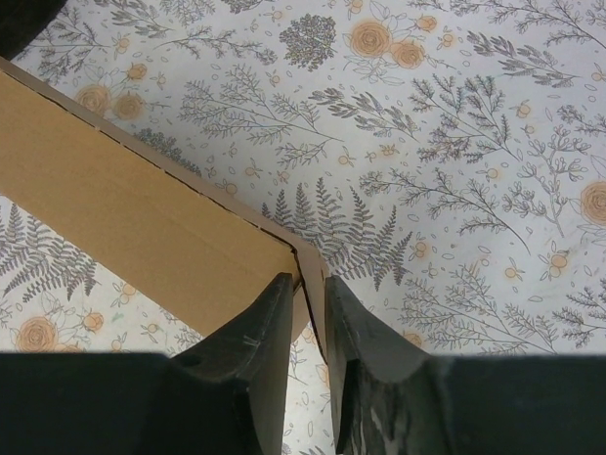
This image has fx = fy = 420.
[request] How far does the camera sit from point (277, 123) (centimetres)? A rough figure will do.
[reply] 41 centimetres
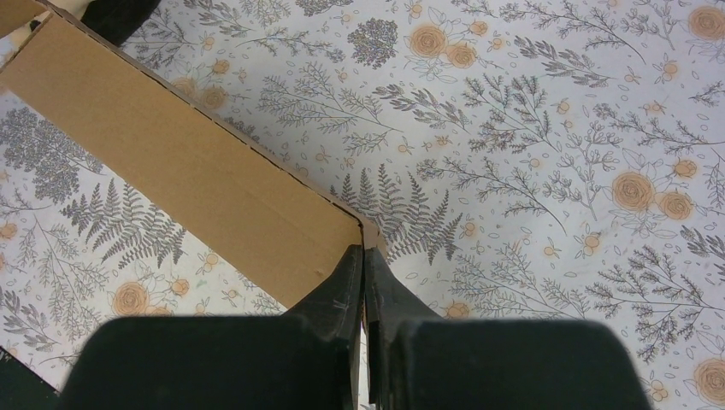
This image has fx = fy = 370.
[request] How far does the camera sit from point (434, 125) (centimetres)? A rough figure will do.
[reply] 39 centimetres
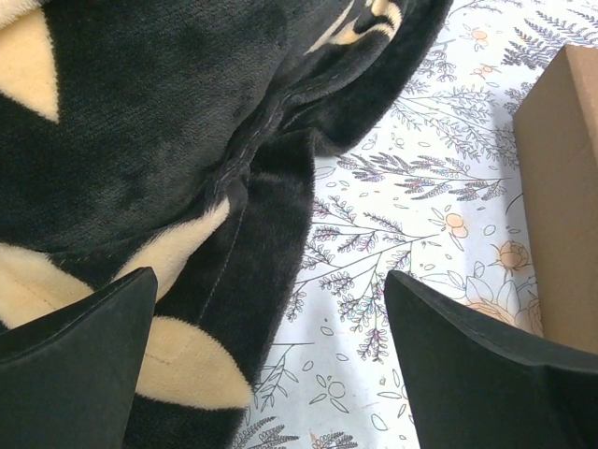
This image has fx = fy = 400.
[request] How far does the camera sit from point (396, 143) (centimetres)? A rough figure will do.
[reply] 28 centimetres
